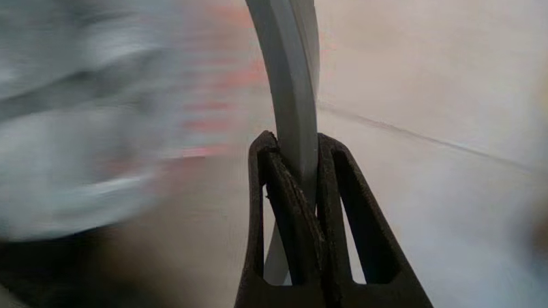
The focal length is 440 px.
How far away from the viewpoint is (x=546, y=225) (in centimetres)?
61.2

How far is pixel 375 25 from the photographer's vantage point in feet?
1.78

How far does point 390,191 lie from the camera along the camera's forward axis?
0.61 m

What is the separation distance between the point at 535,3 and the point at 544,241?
1.037 ft

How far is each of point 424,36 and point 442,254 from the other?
31.1cm

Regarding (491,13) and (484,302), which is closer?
(491,13)

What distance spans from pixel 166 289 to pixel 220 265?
8.9 centimetres

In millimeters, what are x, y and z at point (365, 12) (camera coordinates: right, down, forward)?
(109, -170, 537)

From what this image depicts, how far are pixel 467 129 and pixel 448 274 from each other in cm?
22.2

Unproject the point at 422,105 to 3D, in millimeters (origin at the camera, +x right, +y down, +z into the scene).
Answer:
(190, -62, 574)

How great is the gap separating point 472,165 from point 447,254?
137 mm

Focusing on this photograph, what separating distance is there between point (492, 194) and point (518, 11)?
9.49 inches

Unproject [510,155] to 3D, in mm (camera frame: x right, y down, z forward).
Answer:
(317, 3, 594)

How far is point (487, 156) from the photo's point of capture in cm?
59.4

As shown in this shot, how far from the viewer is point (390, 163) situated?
597 millimetres

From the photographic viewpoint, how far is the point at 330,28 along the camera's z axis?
54.3 centimetres

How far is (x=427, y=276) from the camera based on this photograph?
0.65m

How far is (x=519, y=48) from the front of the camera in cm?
55.1

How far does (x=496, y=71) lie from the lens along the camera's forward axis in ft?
1.84
